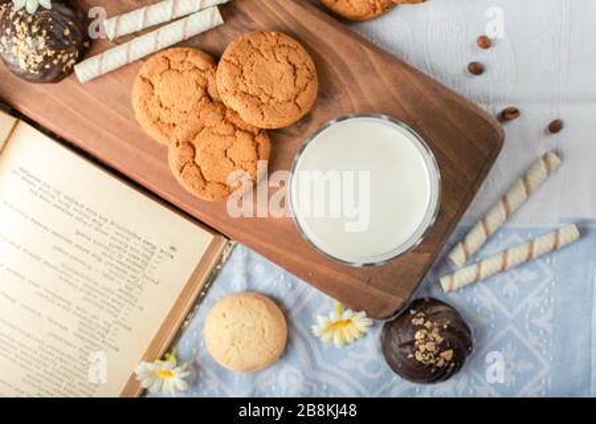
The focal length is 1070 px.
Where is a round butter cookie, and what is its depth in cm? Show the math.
Position in the image: (217, 153)
Opposite edges: (170, 162), (269, 142)
Span in the image = sqrt((269 - 170)**2 + (162 - 142)**2) = 101 px
Real span ~ 5.8 cm
Depth = focal length * real span / span in the image = 1070 * 5.8 / 101 = 61.4 cm
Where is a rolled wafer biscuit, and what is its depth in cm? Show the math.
Position in the image: (147, 44)
Opposite edges: (77, 74), (220, 13)
Span in the image = sqrt((220 - 77)**2 + (74 - 13)**2) = 155 px
Real span ~ 9.0 cm
Depth = focal length * real span / span in the image = 1070 * 9.0 / 155 = 62.1 cm
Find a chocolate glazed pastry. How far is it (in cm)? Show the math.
Position in the image: (427, 342)
Opposite edges: (383, 354), (469, 330)
Span in the image = sqrt((469 - 383)**2 + (354 - 330)**2) = 89 px
Real span ~ 5.4 cm
Depth = focal length * real span / span in the image = 1070 * 5.4 / 89 = 64.9 cm
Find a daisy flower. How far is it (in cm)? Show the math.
Position in the image: (342, 326)
Opposite edges: (313, 330), (371, 322)
Span in the image = sqrt((371 - 313)**2 + (330 - 322)**2) = 59 px
Real span ~ 3.7 cm
Depth = focal length * real span / span in the image = 1070 * 3.7 / 59 = 67.1 cm
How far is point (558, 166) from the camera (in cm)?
66.0
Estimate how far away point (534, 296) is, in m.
0.67
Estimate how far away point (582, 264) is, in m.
0.66
